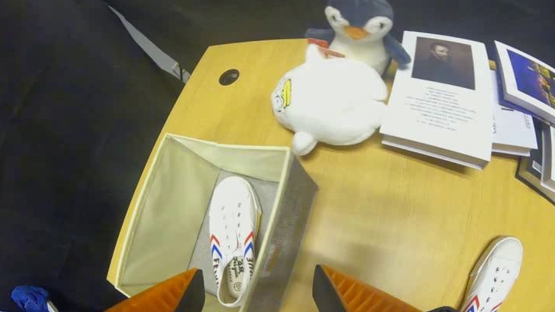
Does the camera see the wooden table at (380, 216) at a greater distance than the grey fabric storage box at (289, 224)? Yes
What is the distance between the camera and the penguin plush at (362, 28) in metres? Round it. 0.32 metres
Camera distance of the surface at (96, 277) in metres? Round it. 0.77 metres
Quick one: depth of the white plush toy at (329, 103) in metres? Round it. 0.36 metres
